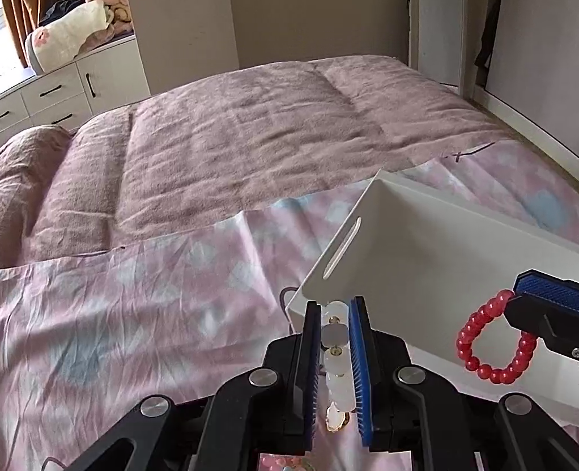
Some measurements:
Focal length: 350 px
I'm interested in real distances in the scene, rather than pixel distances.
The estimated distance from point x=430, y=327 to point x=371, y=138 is 357 millimetres.
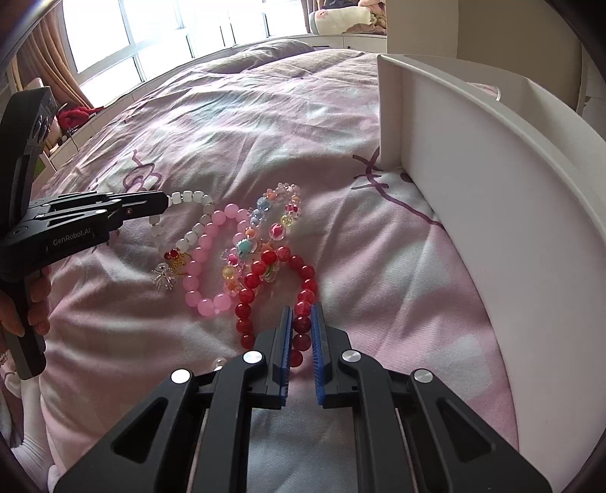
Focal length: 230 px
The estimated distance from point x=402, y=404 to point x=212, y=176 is 215 millimetres.
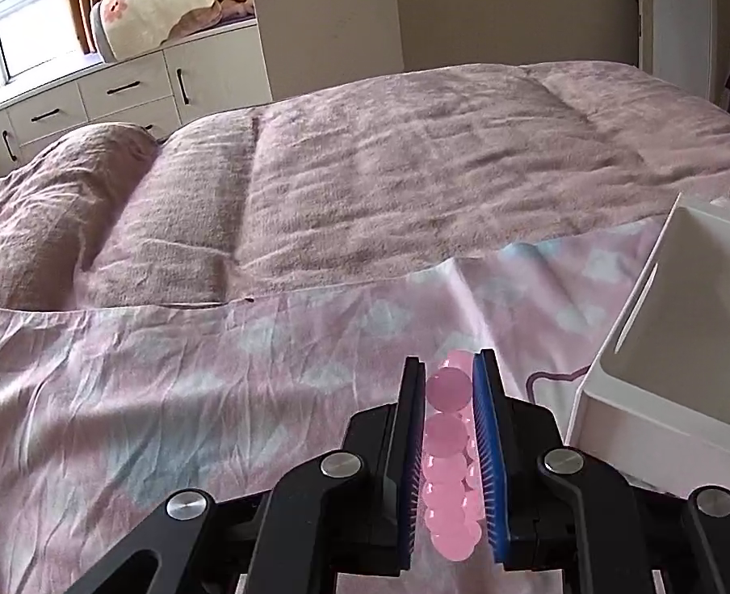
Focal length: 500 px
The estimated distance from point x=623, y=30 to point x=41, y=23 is 2504 millimetres.
